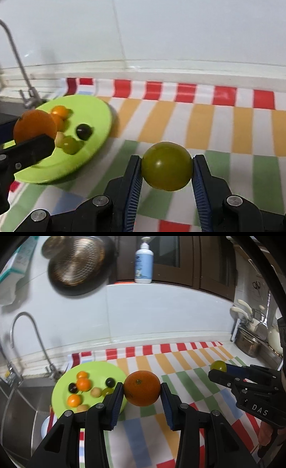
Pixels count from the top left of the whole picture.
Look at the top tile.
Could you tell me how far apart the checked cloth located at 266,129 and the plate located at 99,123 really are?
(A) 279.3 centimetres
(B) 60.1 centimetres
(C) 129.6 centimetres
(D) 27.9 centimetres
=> D
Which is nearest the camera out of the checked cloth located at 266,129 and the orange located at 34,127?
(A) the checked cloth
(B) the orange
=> B
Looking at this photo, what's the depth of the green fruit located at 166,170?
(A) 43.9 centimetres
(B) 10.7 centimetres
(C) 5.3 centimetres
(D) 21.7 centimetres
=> B
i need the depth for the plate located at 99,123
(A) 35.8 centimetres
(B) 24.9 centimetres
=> A
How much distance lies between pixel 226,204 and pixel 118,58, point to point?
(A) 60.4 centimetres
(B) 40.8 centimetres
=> B
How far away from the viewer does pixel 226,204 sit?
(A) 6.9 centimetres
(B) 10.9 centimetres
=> A
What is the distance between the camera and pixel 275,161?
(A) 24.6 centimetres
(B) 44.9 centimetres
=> A
